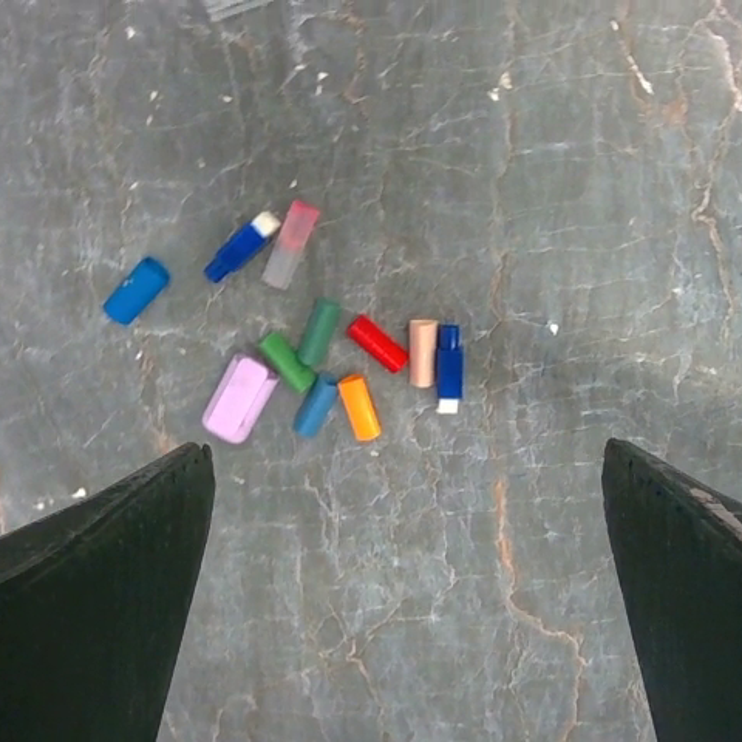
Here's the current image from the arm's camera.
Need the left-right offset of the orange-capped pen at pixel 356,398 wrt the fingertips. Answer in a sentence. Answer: The left/right gap between the gripper fingers and the orange-capped pen at pixel 356,398 measures 0.024 m left.
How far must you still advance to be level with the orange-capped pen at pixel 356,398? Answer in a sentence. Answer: The approach depth from the fingertips to the orange-capped pen at pixel 356,398 is about 0.111 m.
